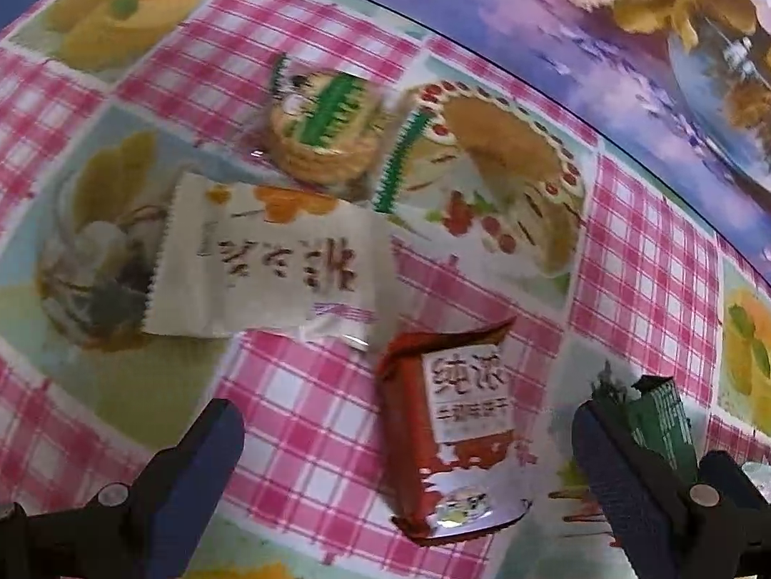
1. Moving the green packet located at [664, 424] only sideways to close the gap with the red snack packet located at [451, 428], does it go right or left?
left
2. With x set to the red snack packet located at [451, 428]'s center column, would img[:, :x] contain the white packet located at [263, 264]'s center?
yes
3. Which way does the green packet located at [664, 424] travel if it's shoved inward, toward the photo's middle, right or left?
left
